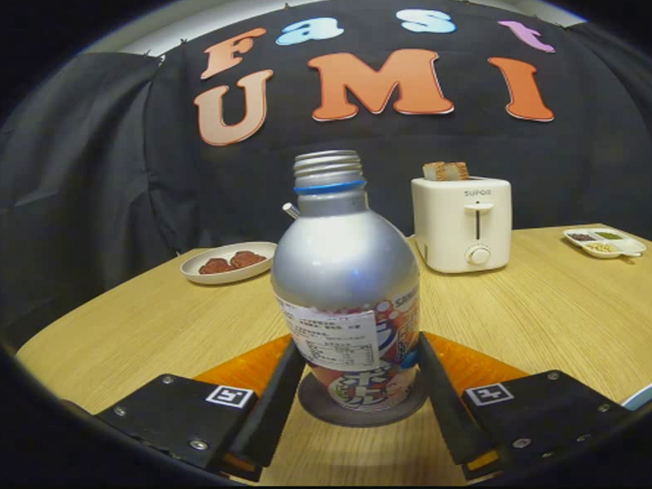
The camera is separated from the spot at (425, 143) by 62.0 cm.
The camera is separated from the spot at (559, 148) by 49.2 cm.
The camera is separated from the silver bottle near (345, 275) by 9.9 cm.
